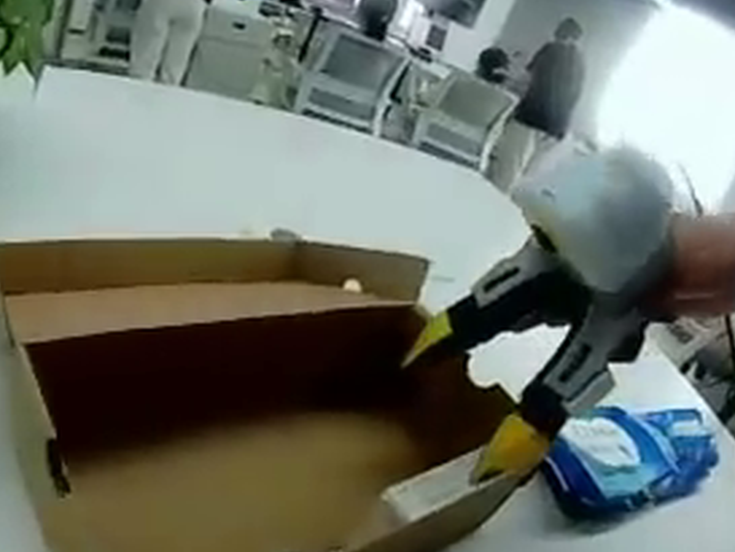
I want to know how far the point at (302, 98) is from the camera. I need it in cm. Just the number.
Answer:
278
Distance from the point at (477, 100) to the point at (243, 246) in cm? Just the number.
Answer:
281
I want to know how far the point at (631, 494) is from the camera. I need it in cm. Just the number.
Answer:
44
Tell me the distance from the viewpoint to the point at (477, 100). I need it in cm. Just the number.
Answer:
303
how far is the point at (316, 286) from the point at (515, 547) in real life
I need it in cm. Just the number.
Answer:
27
